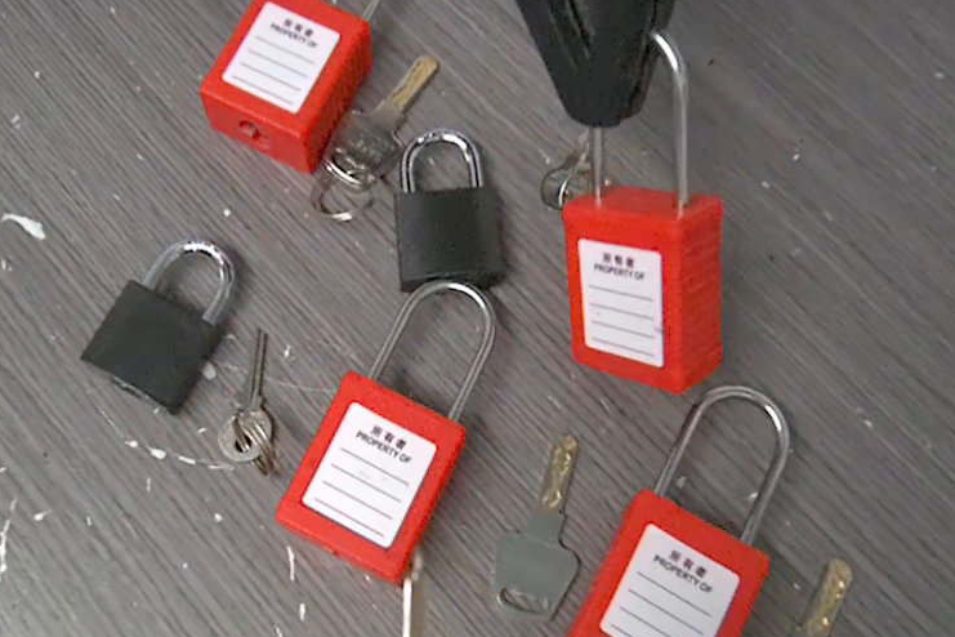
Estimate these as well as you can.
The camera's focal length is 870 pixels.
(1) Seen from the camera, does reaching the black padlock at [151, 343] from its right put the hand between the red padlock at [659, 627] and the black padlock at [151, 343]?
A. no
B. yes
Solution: B. yes
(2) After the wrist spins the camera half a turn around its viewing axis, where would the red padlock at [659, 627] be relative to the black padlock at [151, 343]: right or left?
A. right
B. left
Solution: B. left
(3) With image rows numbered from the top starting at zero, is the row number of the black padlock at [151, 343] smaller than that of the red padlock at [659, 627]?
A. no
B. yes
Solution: B. yes
